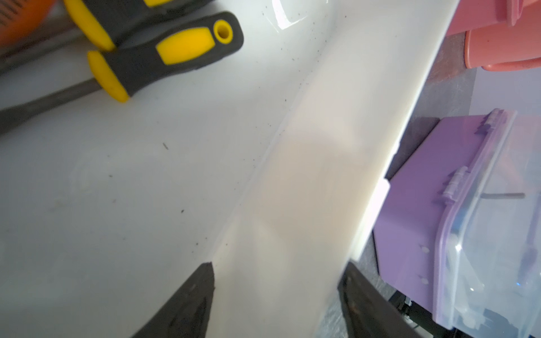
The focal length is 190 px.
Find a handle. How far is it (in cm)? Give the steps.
Pixel: (201, 41)
Edges: (96, 79), (243, 35)
Apparent size = √((243 - 96)² + (79 - 35)²) = 153 px
Real size ≈ 6.5 cm
Depth = focal length × real size / apparent size = 190 × 6.5 / 153 = 8.1 cm
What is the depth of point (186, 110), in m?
0.098
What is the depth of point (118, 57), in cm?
7.1
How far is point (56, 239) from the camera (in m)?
0.077
